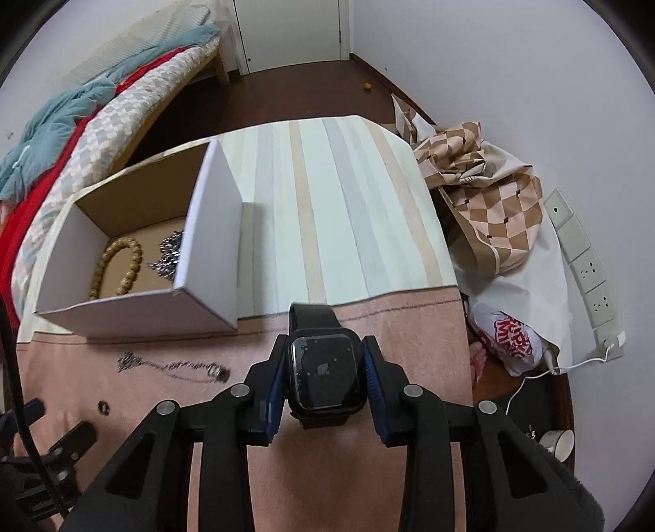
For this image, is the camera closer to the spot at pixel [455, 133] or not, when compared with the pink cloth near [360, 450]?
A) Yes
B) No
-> B) No
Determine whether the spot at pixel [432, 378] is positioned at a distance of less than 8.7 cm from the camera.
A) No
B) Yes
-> A) No
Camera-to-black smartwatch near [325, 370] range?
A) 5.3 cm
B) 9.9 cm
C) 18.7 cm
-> B) 9.9 cm
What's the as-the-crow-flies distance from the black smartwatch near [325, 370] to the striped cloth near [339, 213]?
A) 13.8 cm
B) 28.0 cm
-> A) 13.8 cm
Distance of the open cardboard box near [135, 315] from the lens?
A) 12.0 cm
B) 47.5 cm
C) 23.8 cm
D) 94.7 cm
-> A) 12.0 cm
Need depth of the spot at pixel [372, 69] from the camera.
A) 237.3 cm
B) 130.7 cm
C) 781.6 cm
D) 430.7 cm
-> B) 130.7 cm
